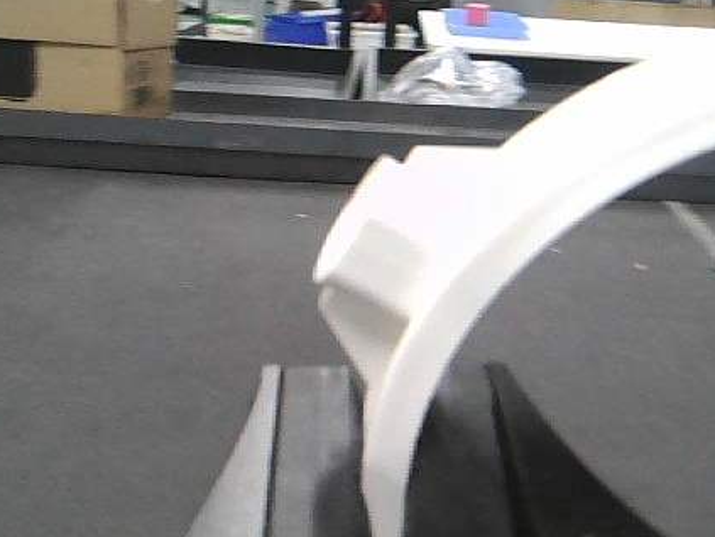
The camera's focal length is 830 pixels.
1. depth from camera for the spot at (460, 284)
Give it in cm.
8.5 centimeters
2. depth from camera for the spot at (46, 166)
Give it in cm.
109.8 centimeters
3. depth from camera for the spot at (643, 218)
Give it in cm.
103.2 centimeters
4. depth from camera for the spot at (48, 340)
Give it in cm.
74.0 centimeters
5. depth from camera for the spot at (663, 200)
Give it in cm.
108.6 centimeters
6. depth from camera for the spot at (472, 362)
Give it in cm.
73.5 centimeters
